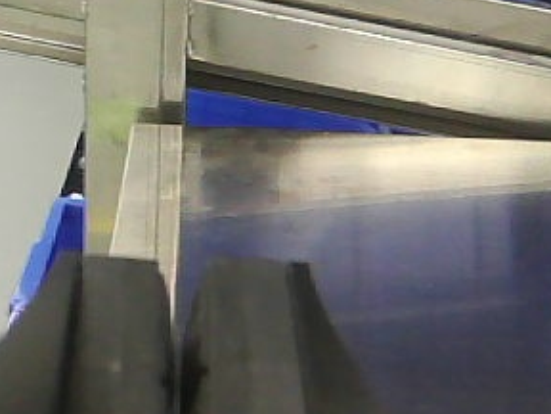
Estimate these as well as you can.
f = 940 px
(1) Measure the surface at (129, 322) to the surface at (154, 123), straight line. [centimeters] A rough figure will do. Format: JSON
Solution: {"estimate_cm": 48}
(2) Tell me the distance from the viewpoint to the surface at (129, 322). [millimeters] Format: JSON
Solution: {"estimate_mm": 101}
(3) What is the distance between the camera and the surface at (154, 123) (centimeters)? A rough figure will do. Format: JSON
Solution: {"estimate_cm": 57}
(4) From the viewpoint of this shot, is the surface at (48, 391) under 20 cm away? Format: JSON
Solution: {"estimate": true}
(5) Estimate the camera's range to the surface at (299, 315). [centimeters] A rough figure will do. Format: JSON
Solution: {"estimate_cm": 10}
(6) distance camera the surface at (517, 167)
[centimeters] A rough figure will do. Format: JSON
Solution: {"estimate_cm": 55}
